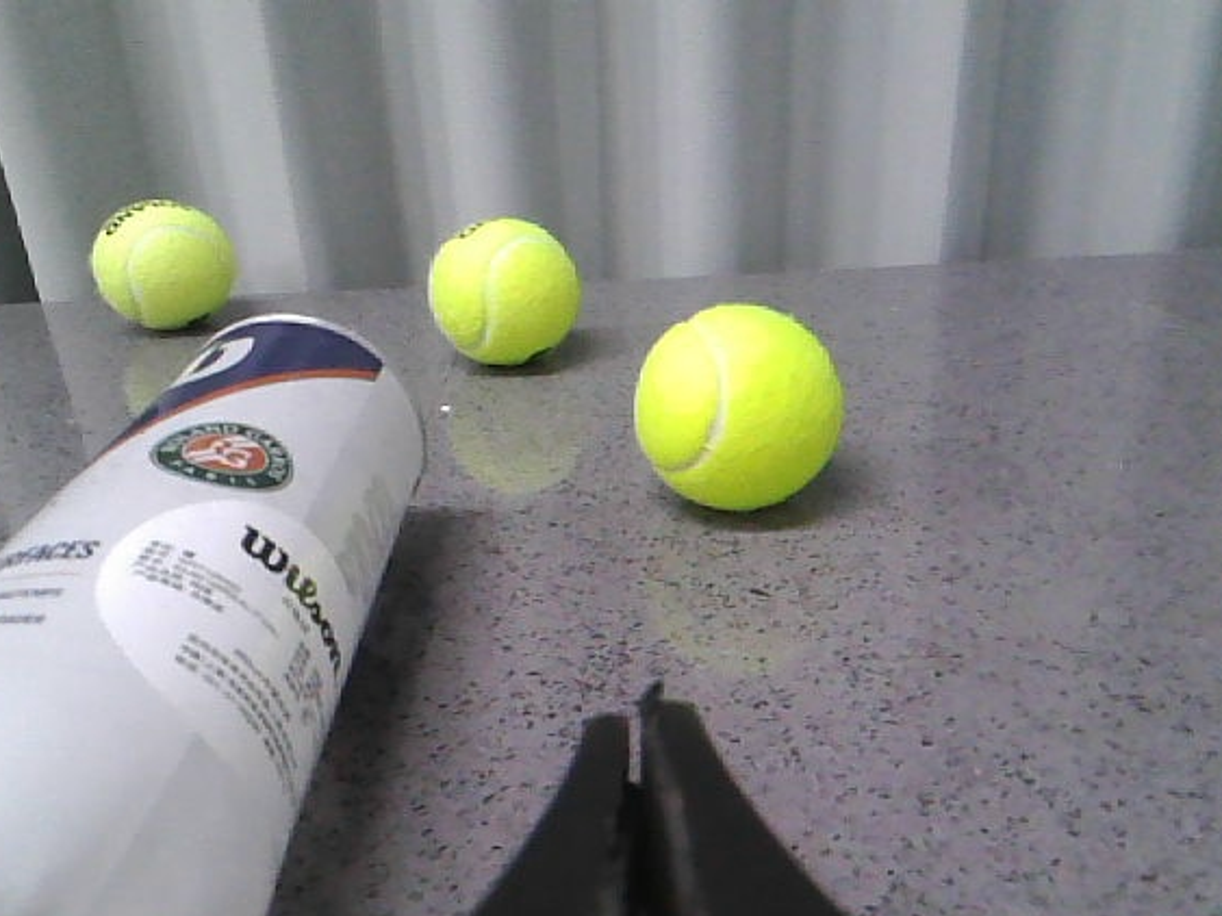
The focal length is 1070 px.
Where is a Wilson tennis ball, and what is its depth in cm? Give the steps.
Pixel: (163, 265)
Endpoints: (100, 293), (223, 232)
Size in the image = √((223 - 100)² + (293 - 232)²) = 137 px
Real size ≈ 6.8 cm
Distance = focal length × real size / size in the image = 1070 × 6.8 / 137 = 53.1 cm
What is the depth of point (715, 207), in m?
0.628
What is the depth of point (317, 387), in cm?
27.8
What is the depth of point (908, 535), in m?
0.334
